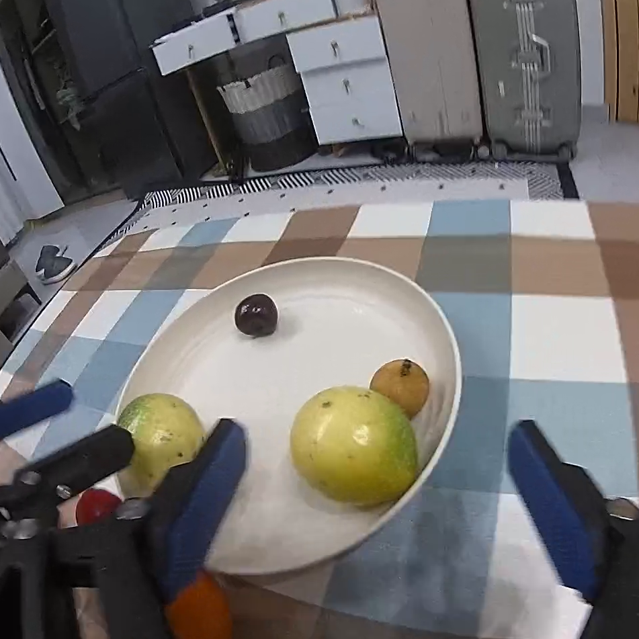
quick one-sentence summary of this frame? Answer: A gripper is over a checkered tablecloth with a round white dish holding several pieces of fruit.
Please report the distance between the lens and the green fruit at column 160, row 440. (Unit: cm) A rough figure will do. Answer in JSON. Answer: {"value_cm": 16}
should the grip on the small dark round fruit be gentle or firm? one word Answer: Gentle
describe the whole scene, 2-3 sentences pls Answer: A pale round dish with yellow-green fruits, a small brownish fruit and a dark round fruit sits on a blue, brown and white checkered cloth, with red and orange items partly hidden by the gripper. Behind the table are white drawers, a woven basket and two upright suitcases. A pair of shoes is on the floor off to the left.
